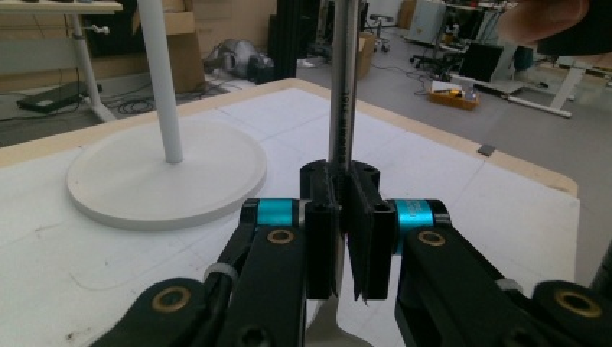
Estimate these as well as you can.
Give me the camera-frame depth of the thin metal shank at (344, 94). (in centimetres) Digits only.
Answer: 9.4
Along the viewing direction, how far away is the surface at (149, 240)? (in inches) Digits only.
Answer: 10.7
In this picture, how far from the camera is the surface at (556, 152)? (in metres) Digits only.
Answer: 2.058
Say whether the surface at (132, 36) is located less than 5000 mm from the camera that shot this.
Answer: Yes.
